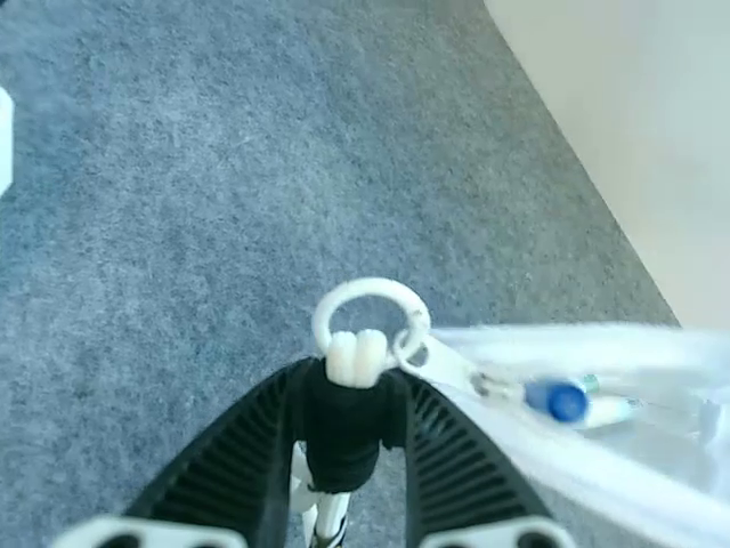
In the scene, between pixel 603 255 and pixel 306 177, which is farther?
pixel 603 255

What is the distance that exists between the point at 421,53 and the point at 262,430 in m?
0.45

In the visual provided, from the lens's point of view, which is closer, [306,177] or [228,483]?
[228,483]

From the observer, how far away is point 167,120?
27.5cm

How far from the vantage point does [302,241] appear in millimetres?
286

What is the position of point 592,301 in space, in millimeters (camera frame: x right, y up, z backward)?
(175, -23, -423)

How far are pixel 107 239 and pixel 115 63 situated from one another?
0.363ft

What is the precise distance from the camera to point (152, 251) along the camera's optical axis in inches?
9.20

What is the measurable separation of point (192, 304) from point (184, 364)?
0.095 feet

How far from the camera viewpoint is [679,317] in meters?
0.49

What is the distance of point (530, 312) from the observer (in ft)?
1.21

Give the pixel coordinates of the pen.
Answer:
(561,400)

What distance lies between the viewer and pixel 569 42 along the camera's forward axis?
564 mm

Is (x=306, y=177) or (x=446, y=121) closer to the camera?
(x=306, y=177)

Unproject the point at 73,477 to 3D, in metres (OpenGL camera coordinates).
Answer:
(-0.105, -0.070, -0.177)

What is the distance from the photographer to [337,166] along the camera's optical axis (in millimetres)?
334

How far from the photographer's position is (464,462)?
0.303 ft

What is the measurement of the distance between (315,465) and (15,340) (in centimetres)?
13.9
